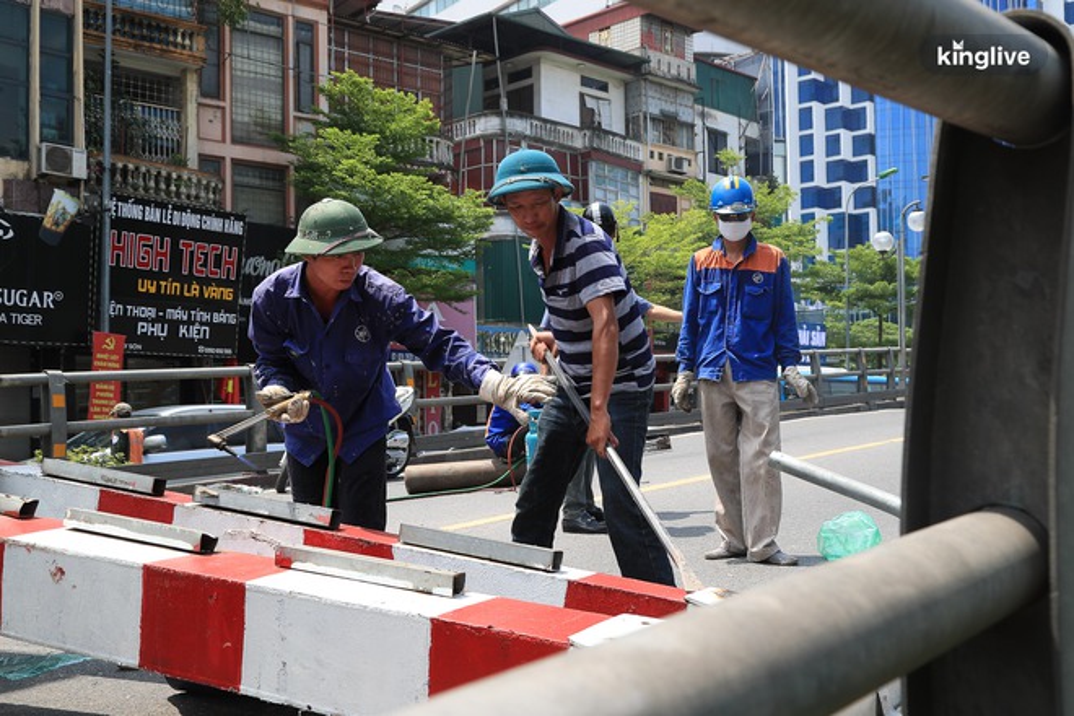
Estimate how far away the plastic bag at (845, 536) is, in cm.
533.2
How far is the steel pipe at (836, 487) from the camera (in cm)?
193.5
